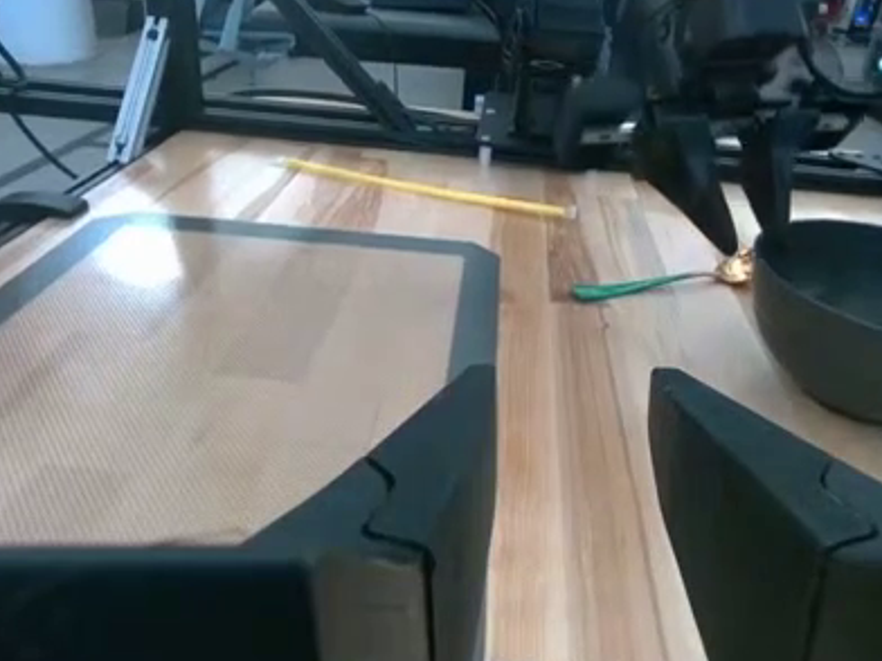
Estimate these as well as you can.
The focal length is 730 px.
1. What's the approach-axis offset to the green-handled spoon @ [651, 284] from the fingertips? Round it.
15 inches
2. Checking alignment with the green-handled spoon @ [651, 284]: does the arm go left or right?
Right
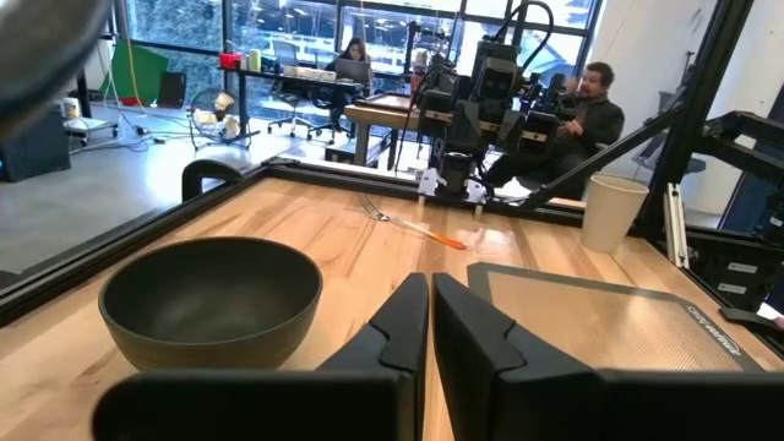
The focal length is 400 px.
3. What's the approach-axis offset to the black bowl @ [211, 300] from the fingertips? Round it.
9 inches
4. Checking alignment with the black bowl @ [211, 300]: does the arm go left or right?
Left
